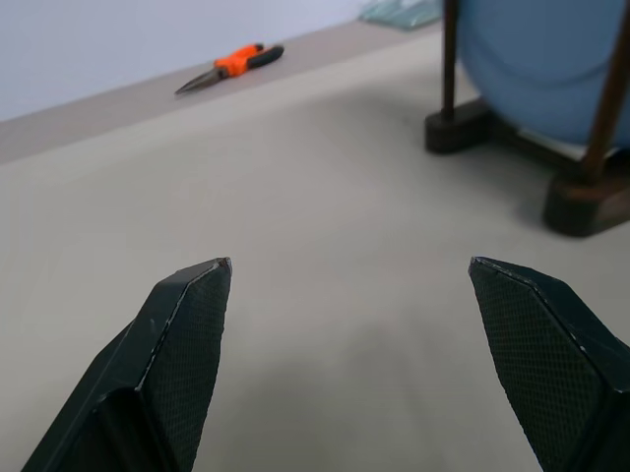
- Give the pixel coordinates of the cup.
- Not in this picture
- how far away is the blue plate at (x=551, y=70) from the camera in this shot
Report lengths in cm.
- ~16.0 centimetres
